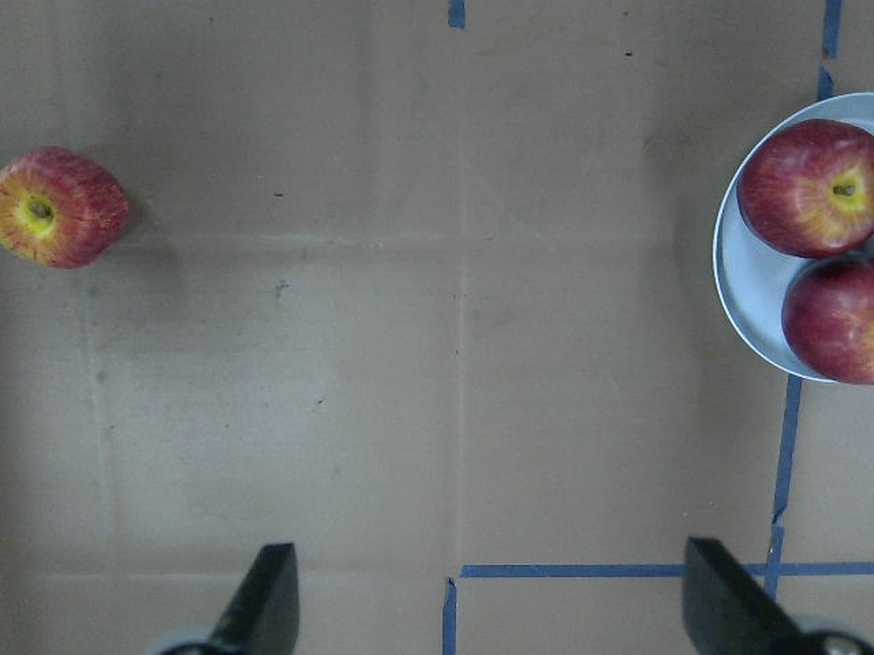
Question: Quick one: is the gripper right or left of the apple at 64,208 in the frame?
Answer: Right.

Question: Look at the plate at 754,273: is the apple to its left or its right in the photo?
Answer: Left.

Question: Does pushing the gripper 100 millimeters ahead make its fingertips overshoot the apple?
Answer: No.

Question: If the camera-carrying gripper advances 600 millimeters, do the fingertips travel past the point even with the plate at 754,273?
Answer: Yes.

